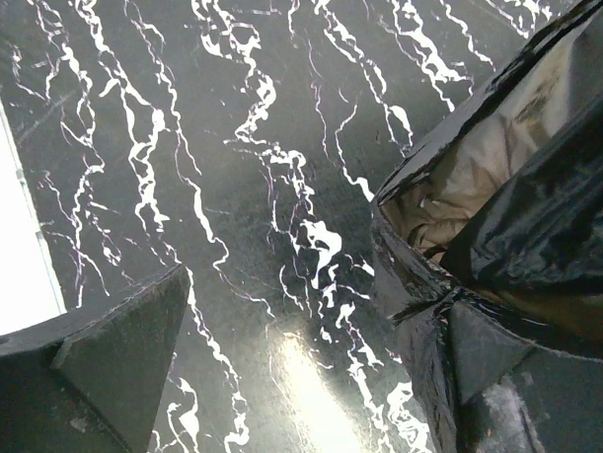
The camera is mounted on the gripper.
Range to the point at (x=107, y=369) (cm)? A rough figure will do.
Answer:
9cm
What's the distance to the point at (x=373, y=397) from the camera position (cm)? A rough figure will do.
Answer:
31cm
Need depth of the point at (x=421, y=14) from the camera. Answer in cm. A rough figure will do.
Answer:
36cm
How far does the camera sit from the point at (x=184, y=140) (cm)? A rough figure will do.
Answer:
36cm
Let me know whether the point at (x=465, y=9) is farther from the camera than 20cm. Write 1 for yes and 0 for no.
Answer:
1
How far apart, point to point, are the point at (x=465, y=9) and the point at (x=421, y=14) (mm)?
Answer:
40mm
